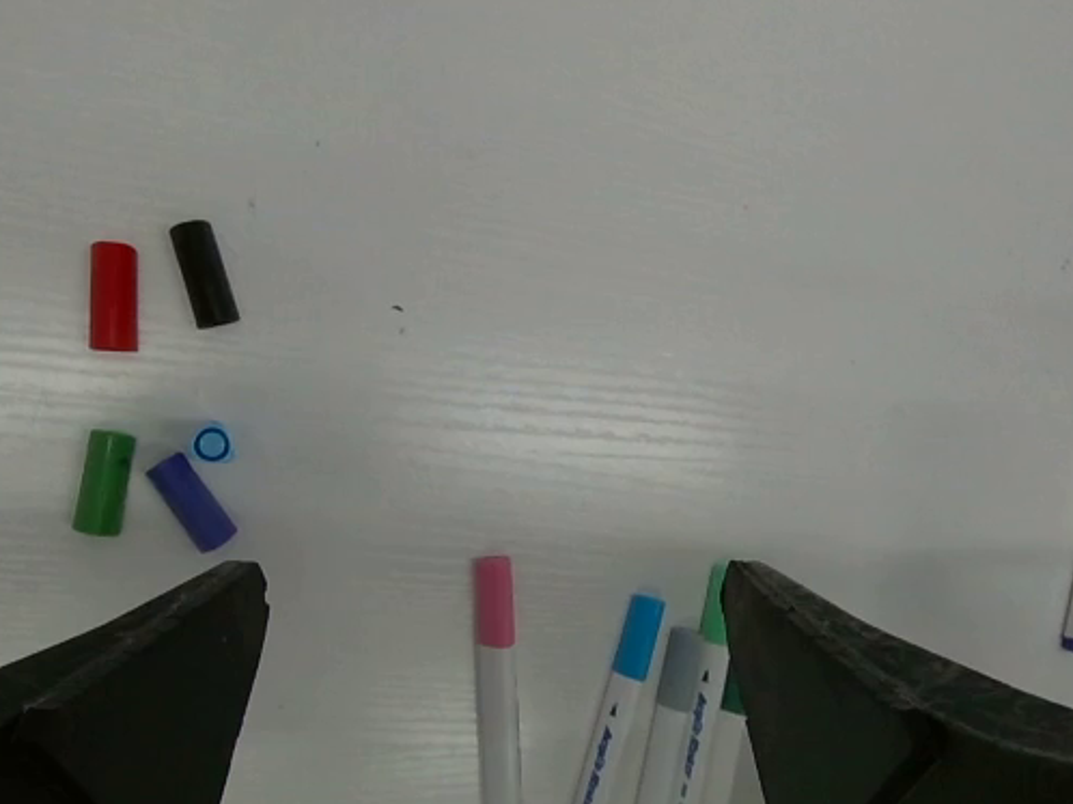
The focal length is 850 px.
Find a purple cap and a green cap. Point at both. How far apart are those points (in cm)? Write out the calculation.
Purple cap: pixel (192, 501), depth ≈ 25.0 cm
Green cap: pixel (102, 483), depth ≈ 23.9 cm
Offset in the image plane ≈ 2.2 cm
Depth offset = 25.0 - 23.9 = 1.1 cm
Distance = √(offset in the image plane² + depth offset²) = √(2.2² + 1.1²) = 2.5 cm
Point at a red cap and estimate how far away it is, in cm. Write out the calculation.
Position in the image: (113, 298)
Edges: (114, 242), (114, 350)
Apparent size = 350 - 242 = 108 px
Physical size ≈ 3.0 cm
Depth = focal length × physical size / apparent size = 850 × 3.0 / 108 = 23.6 cm
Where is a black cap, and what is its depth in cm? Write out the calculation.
Position in the image: (207, 272)
Edges: (188, 220), (219, 323)
Apparent size = √((219 - 188)² + (323 - 220)²) = 108 px
Physical size ≈ 3.0 cm
Depth = focal length × physical size / apparent size = 850 × 3.0 / 108 = 23.6 cm
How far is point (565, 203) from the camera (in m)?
0.295
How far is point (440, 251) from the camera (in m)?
0.279
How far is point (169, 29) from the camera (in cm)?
24.4
